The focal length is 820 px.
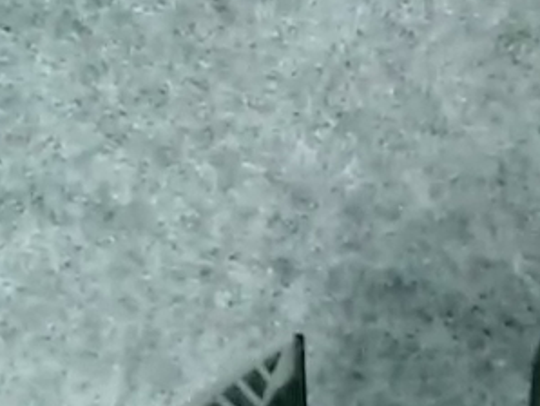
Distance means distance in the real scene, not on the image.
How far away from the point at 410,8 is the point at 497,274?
0.043m

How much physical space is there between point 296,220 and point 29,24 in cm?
4.8

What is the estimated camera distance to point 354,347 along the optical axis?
0.408 feet

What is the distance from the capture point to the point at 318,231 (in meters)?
0.125

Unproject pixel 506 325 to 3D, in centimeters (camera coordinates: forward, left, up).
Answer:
(12.3, -3.6, -1.9)

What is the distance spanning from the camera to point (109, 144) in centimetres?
12.7

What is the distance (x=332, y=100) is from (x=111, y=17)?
3.5 cm

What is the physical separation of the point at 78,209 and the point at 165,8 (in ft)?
0.107

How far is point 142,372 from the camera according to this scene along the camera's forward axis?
12.6cm

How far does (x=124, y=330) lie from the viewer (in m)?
0.127

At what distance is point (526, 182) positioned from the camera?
0.402 feet

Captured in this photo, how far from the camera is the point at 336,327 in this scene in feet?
0.408

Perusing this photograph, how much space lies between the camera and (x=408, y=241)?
124 mm

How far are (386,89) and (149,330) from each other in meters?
0.051

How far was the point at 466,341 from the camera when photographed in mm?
123

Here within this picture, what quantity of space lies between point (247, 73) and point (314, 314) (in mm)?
38

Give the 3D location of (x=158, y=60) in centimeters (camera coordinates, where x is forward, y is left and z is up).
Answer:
(12.6, 1.6, 2.1)

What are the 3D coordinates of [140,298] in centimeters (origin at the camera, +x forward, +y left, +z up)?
(12.6, 1.9, -1.4)
